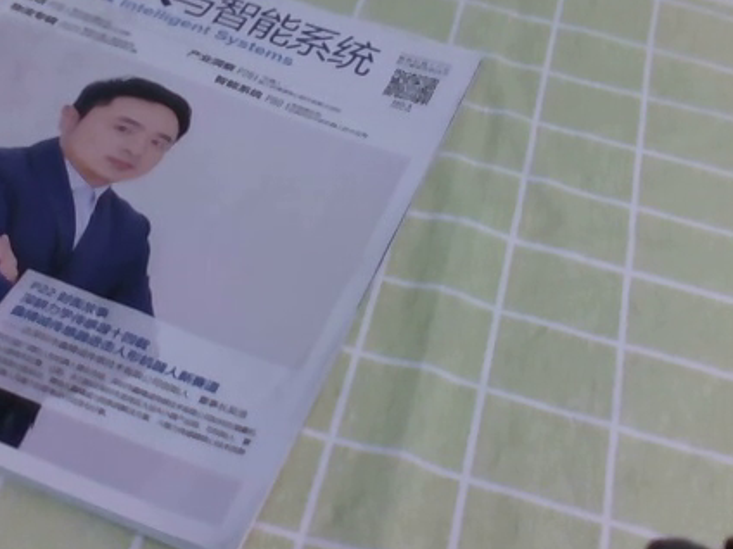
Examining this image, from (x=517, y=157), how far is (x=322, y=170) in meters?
0.09

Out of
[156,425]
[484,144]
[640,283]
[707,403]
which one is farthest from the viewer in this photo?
[484,144]

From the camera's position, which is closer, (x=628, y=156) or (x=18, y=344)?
(x=18, y=344)

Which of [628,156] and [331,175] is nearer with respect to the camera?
[331,175]

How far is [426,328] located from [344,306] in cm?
3.2

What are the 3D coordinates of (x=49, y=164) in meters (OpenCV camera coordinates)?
(-0.130, -0.045, 0.422)

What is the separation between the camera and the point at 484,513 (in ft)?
1.15

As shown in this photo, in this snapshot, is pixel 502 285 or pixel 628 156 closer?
pixel 502 285

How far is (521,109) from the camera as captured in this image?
50.4 cm

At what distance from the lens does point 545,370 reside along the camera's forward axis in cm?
39.8

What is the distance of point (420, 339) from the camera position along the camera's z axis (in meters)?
0.40

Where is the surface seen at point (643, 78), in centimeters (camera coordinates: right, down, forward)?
(13.7, -9.7, 53.7)

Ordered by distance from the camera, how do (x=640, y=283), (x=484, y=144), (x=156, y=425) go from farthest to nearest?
(x=484, y=144), (x=640, y=283), (x=156, y=425)

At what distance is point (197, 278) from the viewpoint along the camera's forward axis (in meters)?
0.40

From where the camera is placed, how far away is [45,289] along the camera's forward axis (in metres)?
0.38

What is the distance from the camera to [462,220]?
44.5 centimetres

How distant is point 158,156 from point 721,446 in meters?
0.25

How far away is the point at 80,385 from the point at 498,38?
0.29m

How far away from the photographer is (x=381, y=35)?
0.52 m

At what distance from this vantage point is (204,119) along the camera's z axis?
0.46 m

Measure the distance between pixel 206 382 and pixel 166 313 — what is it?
0.114ft

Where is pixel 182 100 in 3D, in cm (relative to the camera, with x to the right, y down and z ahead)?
(-8.2, -7.7, 46.3)

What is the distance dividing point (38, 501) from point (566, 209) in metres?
0.26
